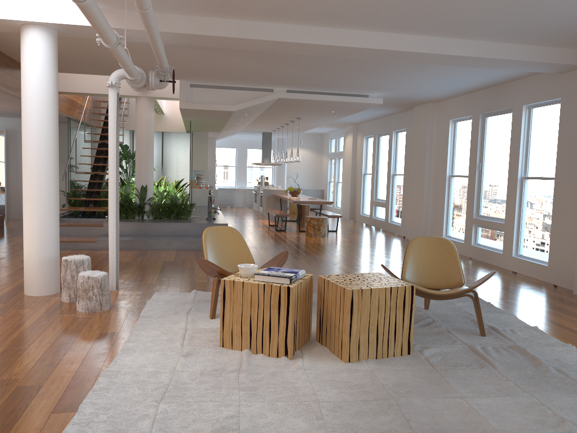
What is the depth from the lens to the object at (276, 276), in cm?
368.6
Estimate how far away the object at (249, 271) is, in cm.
372.4
